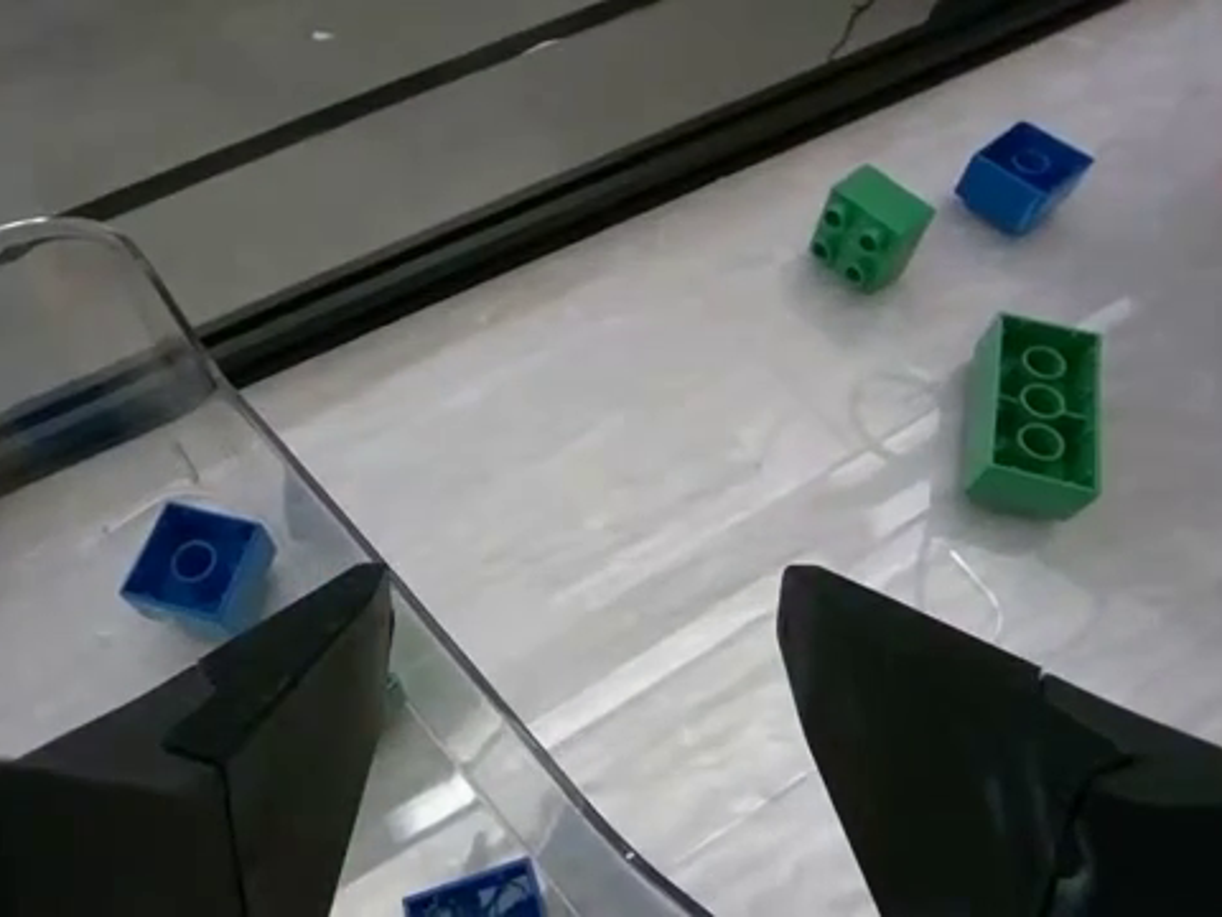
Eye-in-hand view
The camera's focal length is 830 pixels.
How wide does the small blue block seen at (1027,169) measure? Approx. 3.5 cm
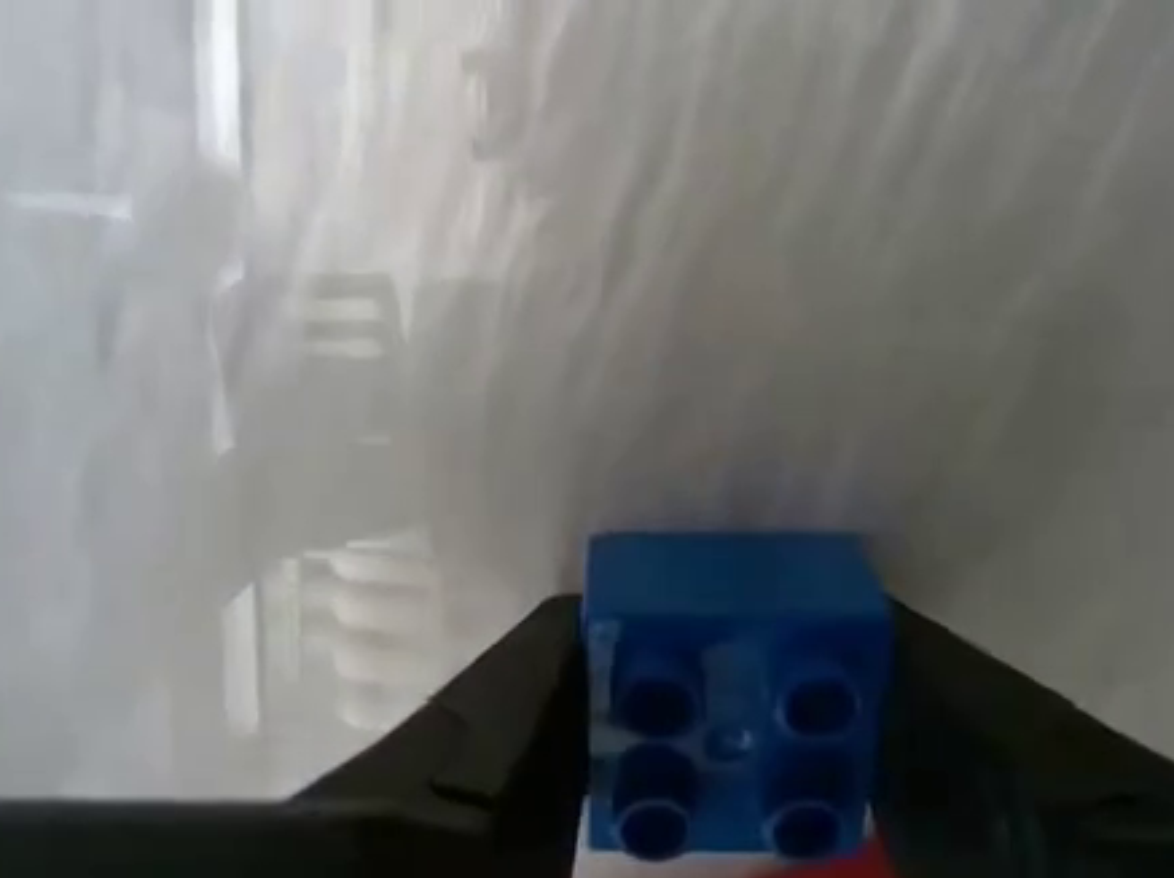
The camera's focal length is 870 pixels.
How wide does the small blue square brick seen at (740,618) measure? Approx. 2.9 cm
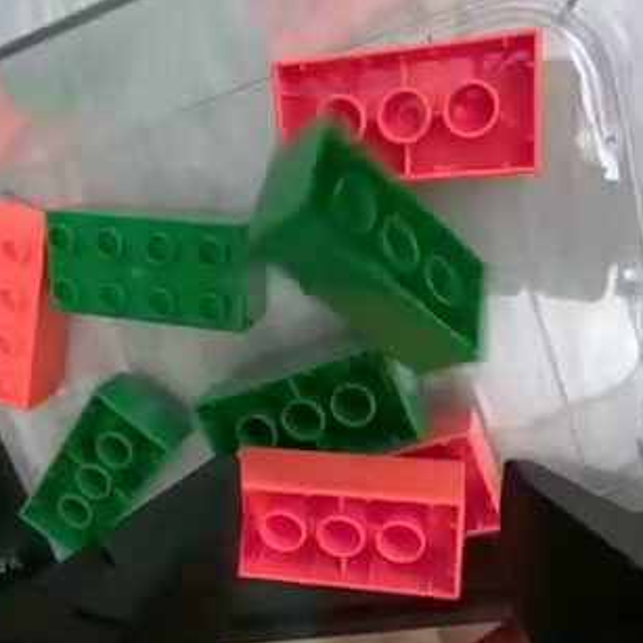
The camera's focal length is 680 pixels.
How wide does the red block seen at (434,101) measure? Approx. 3.1 cm
